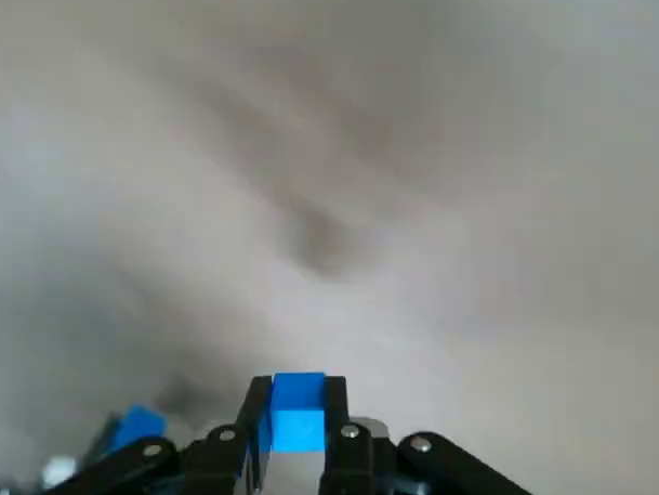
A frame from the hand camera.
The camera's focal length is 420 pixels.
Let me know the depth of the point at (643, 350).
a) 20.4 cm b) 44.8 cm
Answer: a
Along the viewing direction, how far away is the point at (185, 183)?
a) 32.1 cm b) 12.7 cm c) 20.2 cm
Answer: c
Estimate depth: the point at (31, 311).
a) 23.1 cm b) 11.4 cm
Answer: a
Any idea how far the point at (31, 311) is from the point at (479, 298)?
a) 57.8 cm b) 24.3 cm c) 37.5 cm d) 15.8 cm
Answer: b
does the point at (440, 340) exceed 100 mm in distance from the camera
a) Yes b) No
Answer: a
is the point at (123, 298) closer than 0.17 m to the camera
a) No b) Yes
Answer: a
